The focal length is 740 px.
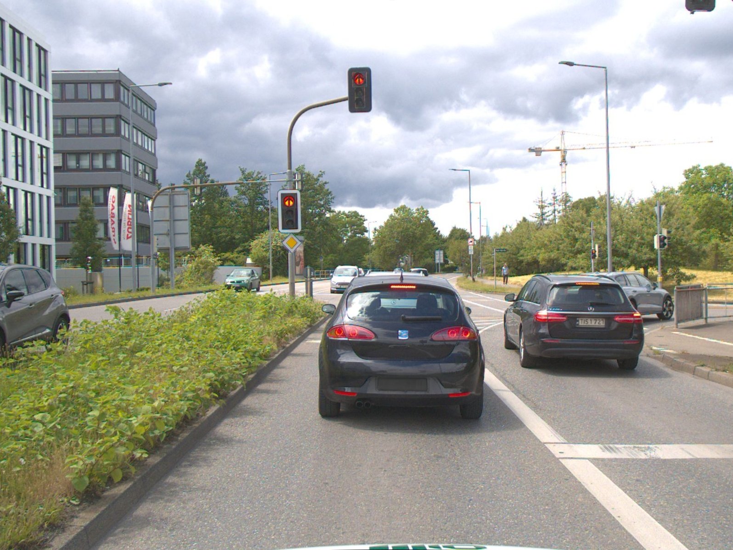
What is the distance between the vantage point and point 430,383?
7.15 metres

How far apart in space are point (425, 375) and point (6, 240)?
116ft

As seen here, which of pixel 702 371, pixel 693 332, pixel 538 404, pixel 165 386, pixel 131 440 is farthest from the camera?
pixel 693 332

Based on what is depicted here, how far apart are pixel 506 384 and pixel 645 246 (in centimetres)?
4050

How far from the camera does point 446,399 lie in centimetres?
716

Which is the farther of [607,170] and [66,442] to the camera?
[607,170]

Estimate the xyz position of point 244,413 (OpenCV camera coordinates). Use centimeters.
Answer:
(-129, 140, 792)

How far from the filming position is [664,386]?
10087mm

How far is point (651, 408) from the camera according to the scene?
27.4ft

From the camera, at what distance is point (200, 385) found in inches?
256

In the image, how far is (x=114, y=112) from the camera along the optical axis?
75145mm

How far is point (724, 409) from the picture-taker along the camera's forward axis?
8344 mm

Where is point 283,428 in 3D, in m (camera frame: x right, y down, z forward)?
(-0.79, 1.39, 7.06)

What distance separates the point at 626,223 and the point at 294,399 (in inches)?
1735

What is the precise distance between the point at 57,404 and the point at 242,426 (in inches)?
78.2

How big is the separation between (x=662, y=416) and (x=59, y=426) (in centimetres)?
593

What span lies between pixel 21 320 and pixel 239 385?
5404mm

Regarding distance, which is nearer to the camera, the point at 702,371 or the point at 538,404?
the point at 538,404

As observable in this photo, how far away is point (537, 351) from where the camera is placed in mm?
11051

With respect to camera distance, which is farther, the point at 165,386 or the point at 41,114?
the point at 41,114

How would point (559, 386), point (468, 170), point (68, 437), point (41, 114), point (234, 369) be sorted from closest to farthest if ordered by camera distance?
point (68, 437), point (234, 369), point (559, 386), point (41, 114), point (468, 170)

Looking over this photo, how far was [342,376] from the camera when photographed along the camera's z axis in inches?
283

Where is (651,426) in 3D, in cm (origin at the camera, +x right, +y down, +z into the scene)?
(288, 146, 740)
